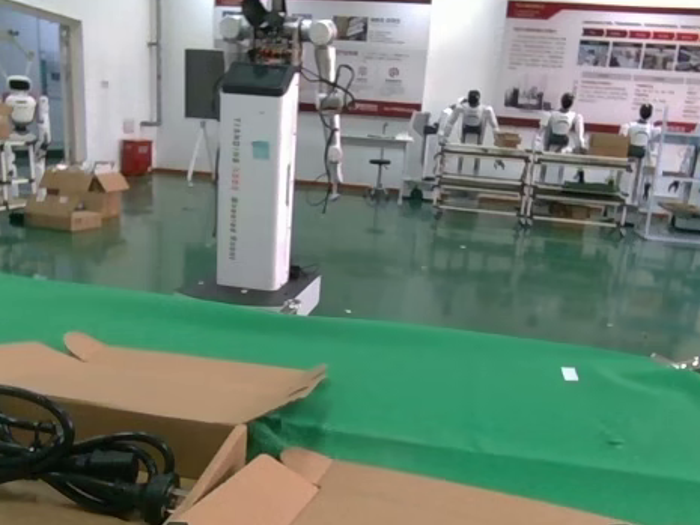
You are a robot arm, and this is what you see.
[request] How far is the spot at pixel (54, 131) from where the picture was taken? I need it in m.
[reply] 6.29
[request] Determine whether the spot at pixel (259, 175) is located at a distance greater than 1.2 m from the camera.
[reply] yes
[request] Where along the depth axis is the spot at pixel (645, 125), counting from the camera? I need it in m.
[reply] 5.79
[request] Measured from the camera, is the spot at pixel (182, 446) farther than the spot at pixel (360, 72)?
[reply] no
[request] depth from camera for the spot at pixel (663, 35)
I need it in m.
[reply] 5.90
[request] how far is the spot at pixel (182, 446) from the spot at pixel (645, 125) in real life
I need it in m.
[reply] 6.31
